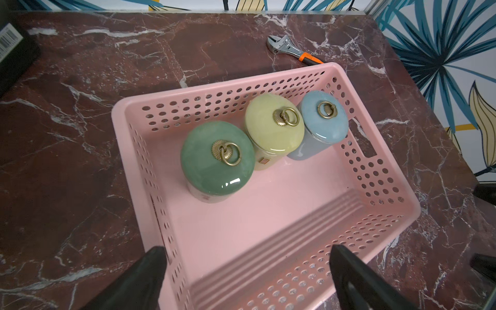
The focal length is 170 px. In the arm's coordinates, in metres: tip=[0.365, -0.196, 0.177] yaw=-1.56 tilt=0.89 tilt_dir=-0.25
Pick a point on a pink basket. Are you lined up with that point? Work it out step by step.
Pink basket: pixel (241, 228)
Spot straight below the gripper: (212, 238)
Error right in the picture ≈ 0.042 m
Error up in the picture ≈ 0.012 m
Picture right, in the arm's axes = (cos(yaw), sin(yaw)) = (cos(-1.56), sin(-1.56)) = (0.011, -1.000)
Picture up, in the arm's axes = (-sin(yaw), cos(yaw)) = (1.000, 0.011)
Move = error right · picture right + error up · picture up = 0.042 · (0.011, -1.000) + 0.012 · (1.000, 0.011) = (0.012, -0.042) m
Goal = tip + move = (0.365, -0.196) + (0.012, -0.042) = (0.377, -0.238) m
Distance to move = √(0.012² + (-0.042)²) = 0.044 m
Lined up (within 0.02 m)? 0.044 ≥ 0.02, so no
